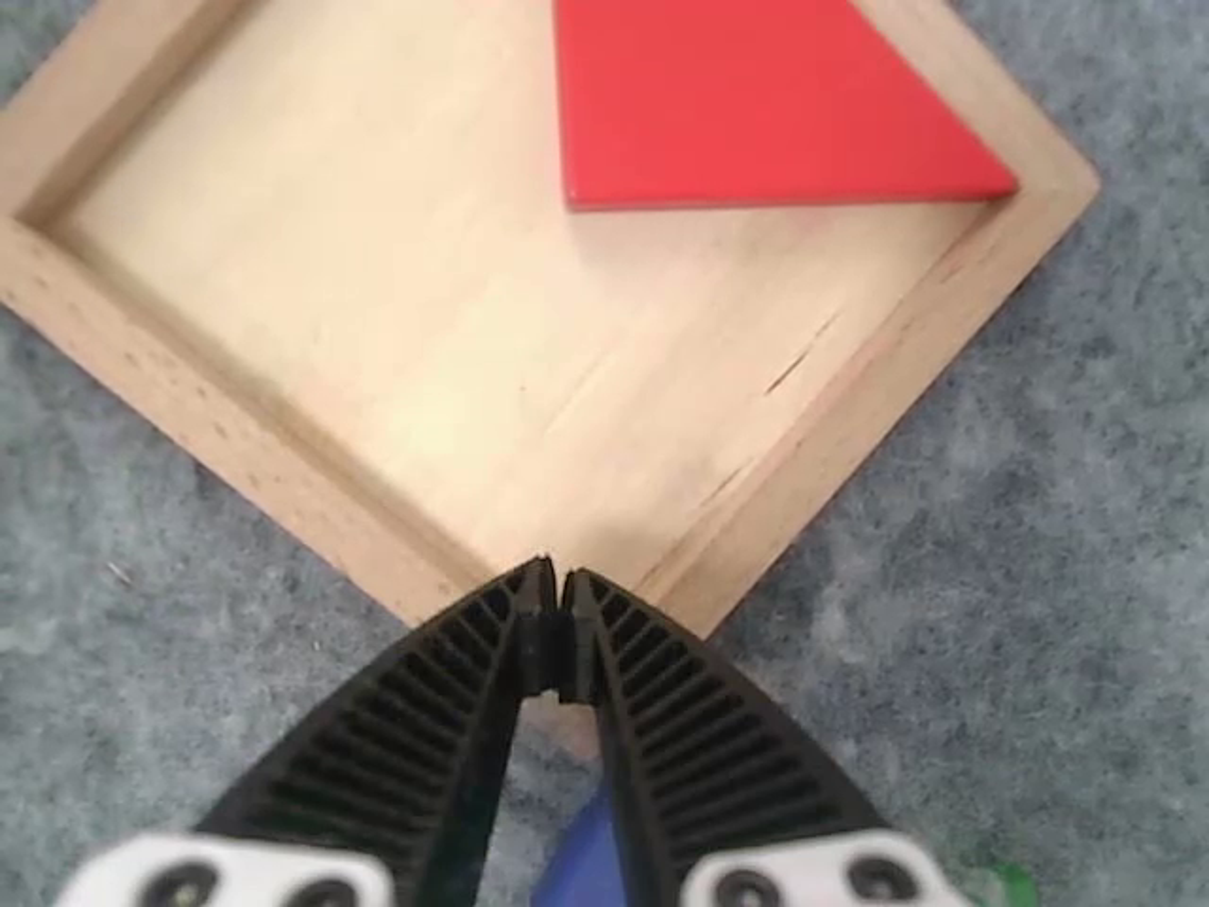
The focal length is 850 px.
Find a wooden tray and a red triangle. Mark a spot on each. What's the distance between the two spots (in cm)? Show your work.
Wooden tray: at (288, 222), depth ≈ 12.6 cm
Red triangle: at (699, 102), depth ≈ 12.4 cm
Difference across the image ≈ 6.3 cm
Depth difference = 12.6 - 12.4 = 0.2 cm
Total distance = √(difference across the image² + depth difference²) = √(6.3² + 0.2²) = 6.3 cm
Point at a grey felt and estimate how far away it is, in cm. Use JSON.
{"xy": [985, 628], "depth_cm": 14.9}
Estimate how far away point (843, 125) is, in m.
0.13
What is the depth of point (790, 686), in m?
0.15
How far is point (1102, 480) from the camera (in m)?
0.15
